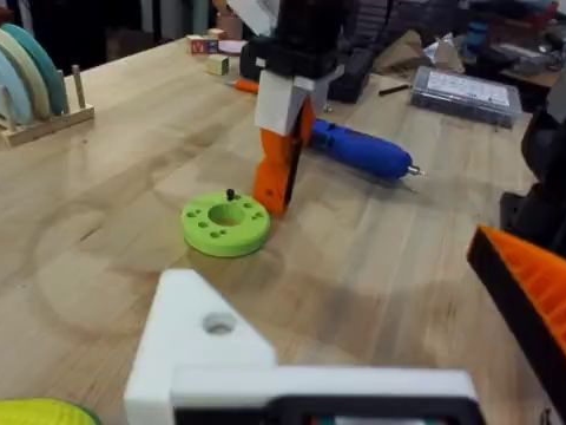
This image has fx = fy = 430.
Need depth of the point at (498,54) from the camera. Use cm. Approximately 137.2cm.
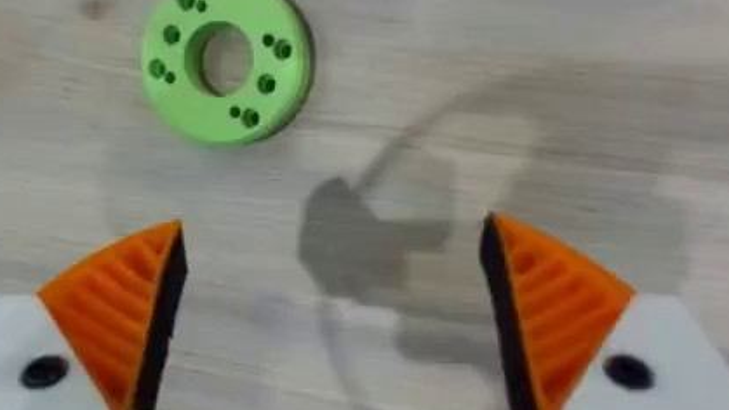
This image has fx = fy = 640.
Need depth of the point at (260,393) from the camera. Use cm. Approximately 35.9cm.
